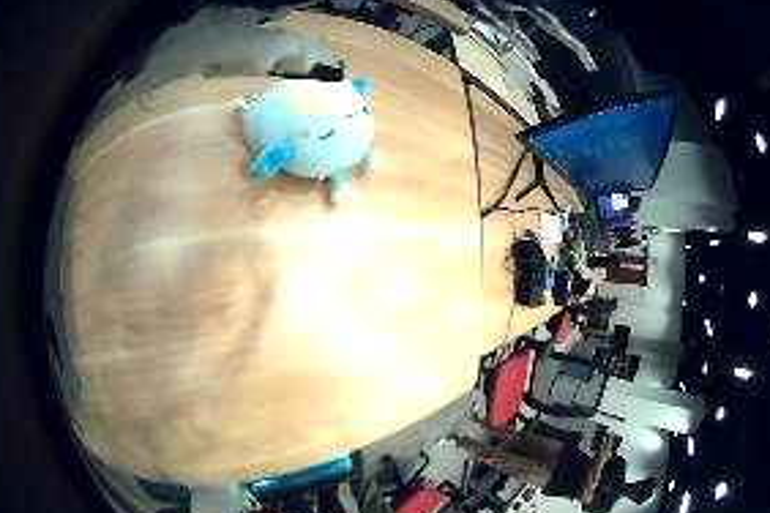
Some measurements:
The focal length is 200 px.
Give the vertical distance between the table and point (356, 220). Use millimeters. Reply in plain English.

Relative to the table, the height of point (356, 220) is 0 millimetres.

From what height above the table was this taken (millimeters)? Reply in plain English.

The lens's height over the table is 238 millimetres.

